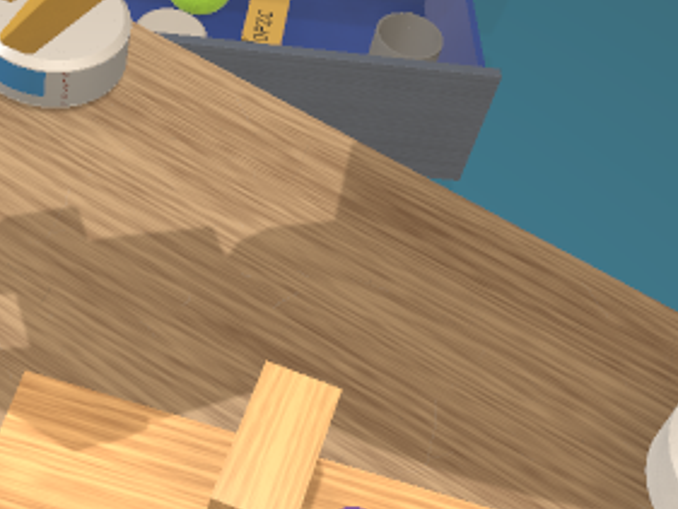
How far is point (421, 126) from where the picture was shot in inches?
55.65

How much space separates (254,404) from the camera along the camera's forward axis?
0.570 meters

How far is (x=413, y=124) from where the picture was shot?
141.0cm

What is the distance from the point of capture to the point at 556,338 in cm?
69.5

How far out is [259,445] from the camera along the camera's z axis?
55.8 cm

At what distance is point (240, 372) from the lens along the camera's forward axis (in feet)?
2.103
